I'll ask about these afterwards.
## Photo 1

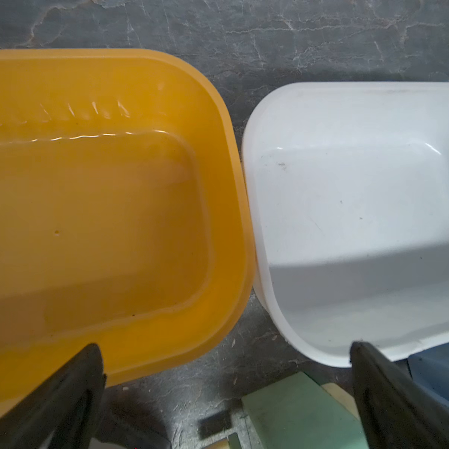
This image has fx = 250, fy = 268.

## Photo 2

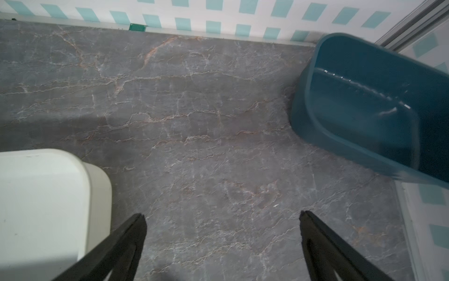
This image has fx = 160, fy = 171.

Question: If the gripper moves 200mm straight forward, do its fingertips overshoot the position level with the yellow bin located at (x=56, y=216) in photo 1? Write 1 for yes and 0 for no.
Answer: 1

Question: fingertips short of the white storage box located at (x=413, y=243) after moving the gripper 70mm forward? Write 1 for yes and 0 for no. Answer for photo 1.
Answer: 1

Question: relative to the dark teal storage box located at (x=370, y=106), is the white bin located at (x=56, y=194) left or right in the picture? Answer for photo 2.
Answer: left

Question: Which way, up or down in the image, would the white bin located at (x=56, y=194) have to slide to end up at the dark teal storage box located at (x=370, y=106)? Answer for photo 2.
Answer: up

